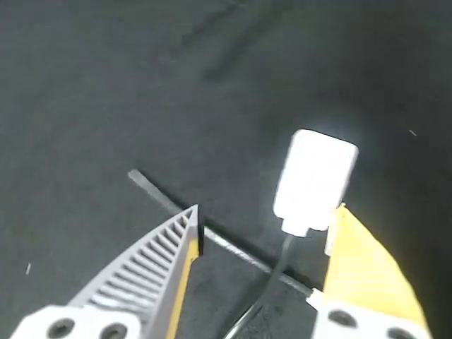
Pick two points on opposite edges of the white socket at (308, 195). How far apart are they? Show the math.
True size ≈ 5.9 cm
Opposite edges: (295, 235), (328, 136)
Size in the image = √((328 - 295)² + (235 - 136)²) = 104 px
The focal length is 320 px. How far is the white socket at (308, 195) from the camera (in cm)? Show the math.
Distance = focal length · true size / size in the image = 320 · 5.9 / 104 = 18.2 cm
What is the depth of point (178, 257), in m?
0.099
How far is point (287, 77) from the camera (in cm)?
19.0
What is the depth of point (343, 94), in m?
0.186
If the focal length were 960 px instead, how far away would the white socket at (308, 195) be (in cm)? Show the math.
Distance = focal length · true size / size in the image = 960 · 5.9 / 104 = 54.5 cm
